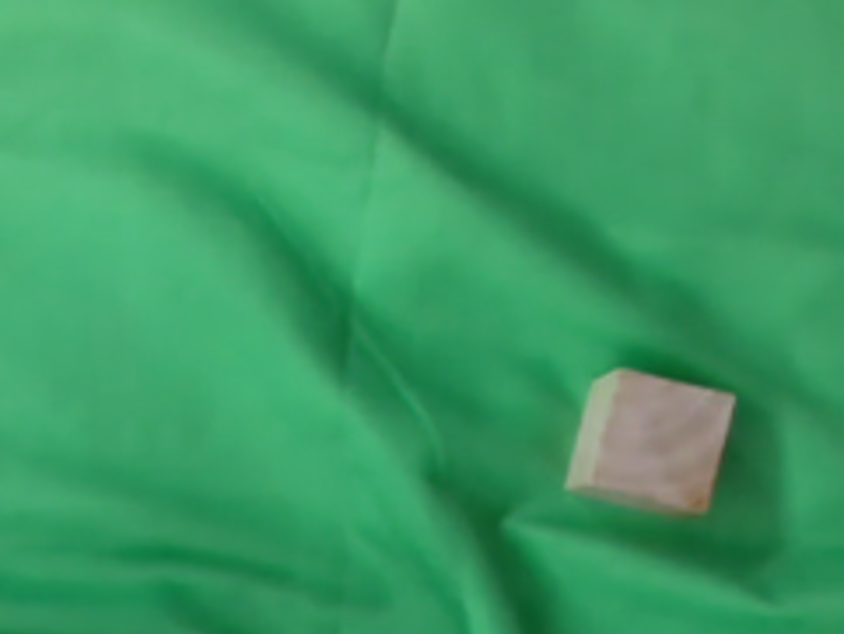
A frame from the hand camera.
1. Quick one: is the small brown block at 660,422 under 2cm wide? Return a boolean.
False
